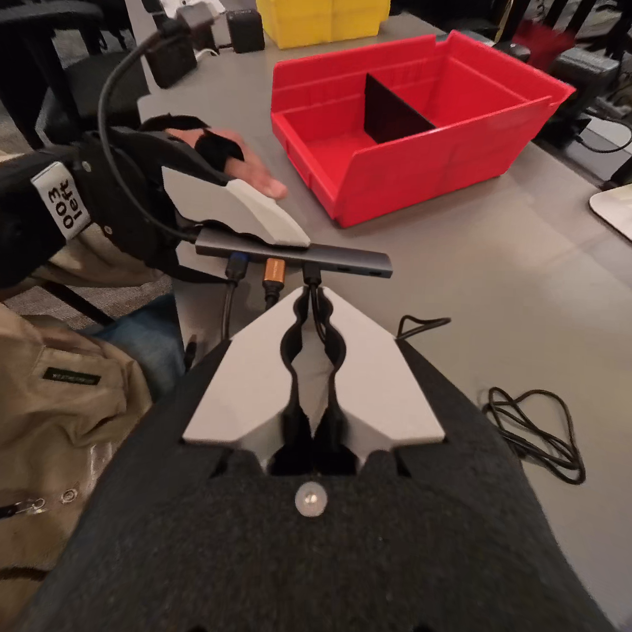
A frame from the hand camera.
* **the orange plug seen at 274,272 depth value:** 15 cm.
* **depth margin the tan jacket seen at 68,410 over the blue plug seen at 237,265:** 7 cm.
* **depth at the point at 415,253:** 32 cm.
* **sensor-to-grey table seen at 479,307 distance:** 28 cm.
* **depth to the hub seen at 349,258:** 17 cm.
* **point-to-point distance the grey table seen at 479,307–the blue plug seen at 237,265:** 25 cm.
